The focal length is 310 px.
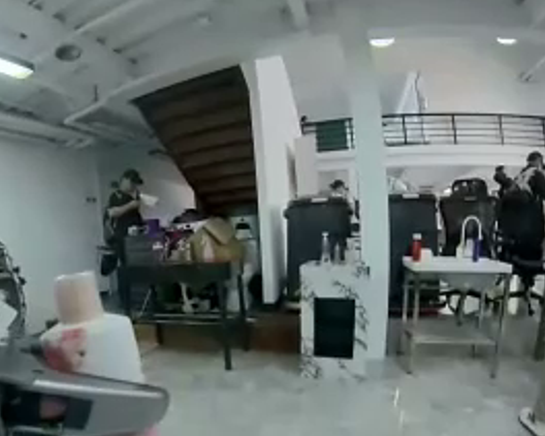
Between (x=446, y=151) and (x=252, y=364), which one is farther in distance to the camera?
(x=446, y=151)

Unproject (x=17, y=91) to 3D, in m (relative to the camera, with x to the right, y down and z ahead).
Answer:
(-2.615, -1.550, 2.750)

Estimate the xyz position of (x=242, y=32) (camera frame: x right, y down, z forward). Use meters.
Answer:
(-0.216, -1.685, 2.779)

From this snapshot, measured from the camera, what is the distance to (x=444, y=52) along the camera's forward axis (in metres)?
7.472

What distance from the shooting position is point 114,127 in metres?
3.860

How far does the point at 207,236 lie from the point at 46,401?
8.644ft

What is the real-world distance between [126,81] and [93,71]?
1.189ft

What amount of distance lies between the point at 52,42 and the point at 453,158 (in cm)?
821.0

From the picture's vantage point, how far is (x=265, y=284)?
294.6cm

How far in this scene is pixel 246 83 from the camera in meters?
3.351

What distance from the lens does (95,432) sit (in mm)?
137

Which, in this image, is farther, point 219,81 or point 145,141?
point 145,141

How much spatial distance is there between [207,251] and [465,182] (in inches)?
94.02

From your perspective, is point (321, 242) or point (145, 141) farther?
point (145, 141)

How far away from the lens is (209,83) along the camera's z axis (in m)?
3.416

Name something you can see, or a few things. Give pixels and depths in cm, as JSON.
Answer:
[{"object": "bottle", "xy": [91, 350], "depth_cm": 17.0}]

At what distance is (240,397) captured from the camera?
183.0 cm

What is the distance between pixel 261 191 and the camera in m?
2.978
